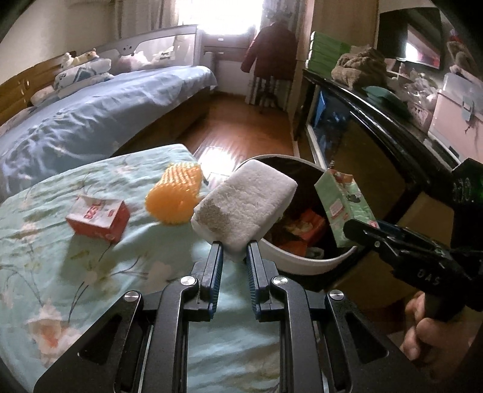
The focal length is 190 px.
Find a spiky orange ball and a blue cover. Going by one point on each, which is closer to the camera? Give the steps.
Spiky orange ball: at (177, 193), depth ≈ 19.7 cm
Blue cover: at (100, 111), depth ≈ 50.6 cm
Depths: 19.7 < 50.6
Closer: spiky orange ball
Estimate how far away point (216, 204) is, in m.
0.131
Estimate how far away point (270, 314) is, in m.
0.066
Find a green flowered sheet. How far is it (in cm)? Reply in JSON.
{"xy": [90, 272], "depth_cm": 16.3}
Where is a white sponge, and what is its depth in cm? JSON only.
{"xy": [244, 206], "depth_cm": 12.9}
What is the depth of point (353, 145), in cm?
42.3
